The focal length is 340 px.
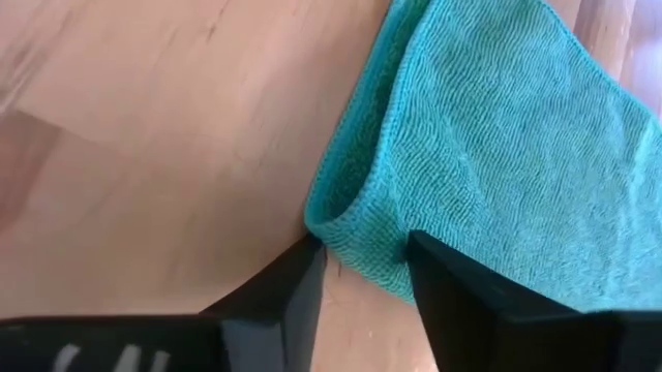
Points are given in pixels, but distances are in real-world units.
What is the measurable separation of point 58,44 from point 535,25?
18.2 cm

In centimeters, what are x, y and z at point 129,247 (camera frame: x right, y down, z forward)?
(-6.0, 1.8, 9.8)

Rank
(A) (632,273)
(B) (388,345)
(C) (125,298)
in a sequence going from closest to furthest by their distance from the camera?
(C) (125,298) → (B) (388,345) → (A) (632,273)

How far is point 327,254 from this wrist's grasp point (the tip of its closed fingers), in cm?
1.4

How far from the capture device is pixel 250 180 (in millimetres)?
101

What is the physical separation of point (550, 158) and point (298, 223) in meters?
0.12

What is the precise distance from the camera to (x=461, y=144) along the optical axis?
134mm

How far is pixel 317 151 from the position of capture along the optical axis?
112mm

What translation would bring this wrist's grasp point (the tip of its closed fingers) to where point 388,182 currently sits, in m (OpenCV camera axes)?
(0.008, -0.020, 0.005)

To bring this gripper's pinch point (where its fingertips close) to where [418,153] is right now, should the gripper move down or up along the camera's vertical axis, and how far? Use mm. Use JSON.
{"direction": "up", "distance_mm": 31}

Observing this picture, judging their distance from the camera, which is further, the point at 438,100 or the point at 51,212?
the point at 438,100

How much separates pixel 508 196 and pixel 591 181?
0.197 ft

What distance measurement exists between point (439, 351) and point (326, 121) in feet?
0.25

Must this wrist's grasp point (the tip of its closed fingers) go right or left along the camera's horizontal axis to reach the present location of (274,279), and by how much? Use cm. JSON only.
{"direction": "left", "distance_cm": 2.3}

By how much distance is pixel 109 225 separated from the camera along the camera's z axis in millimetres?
96

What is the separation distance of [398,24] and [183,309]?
127mm

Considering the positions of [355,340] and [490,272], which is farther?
[355,340]

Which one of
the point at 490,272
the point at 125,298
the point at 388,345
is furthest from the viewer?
the point at 388,345

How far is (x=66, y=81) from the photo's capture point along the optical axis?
0.09 metres

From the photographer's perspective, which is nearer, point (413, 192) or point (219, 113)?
point (219, 113)

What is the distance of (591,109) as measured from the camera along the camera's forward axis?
16.9cm

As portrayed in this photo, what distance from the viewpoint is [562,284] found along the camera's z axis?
15.2 cm

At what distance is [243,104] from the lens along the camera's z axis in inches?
4.02

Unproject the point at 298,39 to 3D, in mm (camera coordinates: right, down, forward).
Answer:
(-12, -49, 111)

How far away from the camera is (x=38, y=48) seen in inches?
3.30

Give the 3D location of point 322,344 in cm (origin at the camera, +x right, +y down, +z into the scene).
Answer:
(-0.4, 5.1, 10.9)

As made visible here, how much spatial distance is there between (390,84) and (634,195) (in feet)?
0.51
